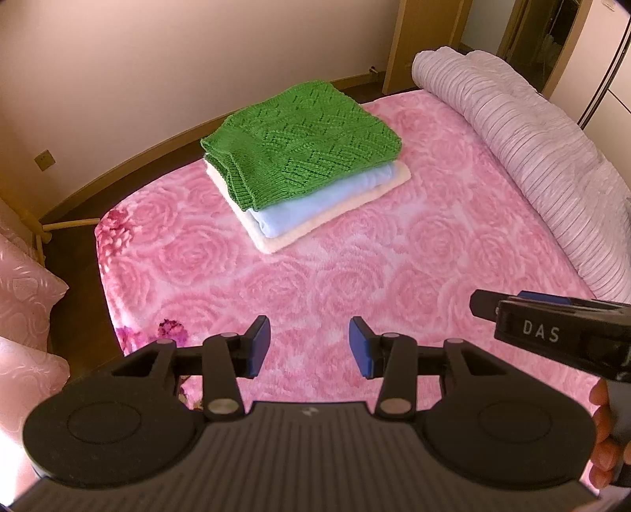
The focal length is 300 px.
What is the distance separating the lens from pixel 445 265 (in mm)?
467

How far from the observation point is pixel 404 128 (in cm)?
62.5

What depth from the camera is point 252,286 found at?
0.431 m

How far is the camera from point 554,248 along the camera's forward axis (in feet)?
1.635

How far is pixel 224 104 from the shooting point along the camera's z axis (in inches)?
48.79

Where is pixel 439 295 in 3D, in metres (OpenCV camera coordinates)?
(0.208, 0.066, 0.441)

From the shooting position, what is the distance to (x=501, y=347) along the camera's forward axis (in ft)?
1.325

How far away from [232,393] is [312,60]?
1.602m

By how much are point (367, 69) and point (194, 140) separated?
1.113m

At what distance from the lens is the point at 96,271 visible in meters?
0.992

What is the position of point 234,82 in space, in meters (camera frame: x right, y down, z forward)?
(-0.353, -0.797, 1.173)

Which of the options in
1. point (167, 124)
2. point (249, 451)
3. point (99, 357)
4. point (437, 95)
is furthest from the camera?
point (167, 124)

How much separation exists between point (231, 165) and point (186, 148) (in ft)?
3.592

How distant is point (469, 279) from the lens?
1.502ft

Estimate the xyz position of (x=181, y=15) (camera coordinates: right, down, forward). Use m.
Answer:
(-0.489, -0.903, 0.759)

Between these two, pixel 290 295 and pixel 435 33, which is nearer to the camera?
pixel 290 295

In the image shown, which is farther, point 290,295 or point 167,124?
point 167,124

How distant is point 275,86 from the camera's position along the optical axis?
4.321 feet

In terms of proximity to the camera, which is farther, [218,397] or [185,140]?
[185,140]

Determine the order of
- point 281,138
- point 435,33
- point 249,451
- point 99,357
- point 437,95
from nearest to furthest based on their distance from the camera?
point 249,451 → point 281,138 → point 437,95 → point 99,357 → point 435,33

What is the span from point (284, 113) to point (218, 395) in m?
0.452

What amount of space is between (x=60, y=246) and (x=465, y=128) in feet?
5.432
